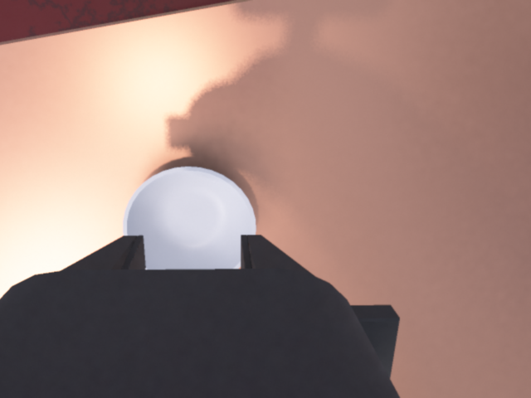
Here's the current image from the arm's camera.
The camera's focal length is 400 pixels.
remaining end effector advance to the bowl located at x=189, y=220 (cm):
18.2
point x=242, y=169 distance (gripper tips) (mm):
189
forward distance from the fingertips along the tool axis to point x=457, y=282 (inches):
7.7
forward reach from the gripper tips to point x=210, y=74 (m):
0.183
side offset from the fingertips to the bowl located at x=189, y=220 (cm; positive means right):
-1.6
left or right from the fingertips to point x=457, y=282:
right
